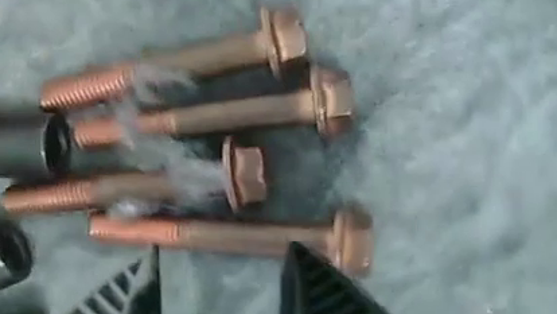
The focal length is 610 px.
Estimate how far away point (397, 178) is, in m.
0.154
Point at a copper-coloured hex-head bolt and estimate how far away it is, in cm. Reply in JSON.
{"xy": [345, 243], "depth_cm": 14.7}
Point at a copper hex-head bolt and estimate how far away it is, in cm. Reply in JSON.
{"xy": [323, 105], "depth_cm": 14.6}
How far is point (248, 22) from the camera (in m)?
0.160
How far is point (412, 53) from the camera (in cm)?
15.3
